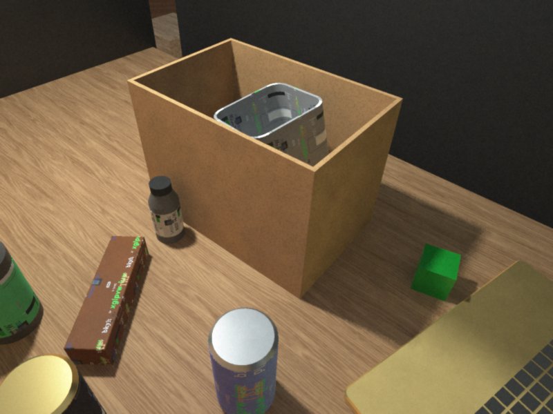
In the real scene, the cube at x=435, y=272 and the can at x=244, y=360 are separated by 11.8 in, point to point.
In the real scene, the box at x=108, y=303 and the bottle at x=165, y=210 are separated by 5.7 in, point to point.
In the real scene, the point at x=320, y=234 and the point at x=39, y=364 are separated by 12.5 in, point to point.
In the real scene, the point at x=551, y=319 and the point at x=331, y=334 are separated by 11.4 in, point to point.
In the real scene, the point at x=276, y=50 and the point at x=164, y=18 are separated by 59.5 in, point to point.
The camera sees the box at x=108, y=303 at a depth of 19.8 in.
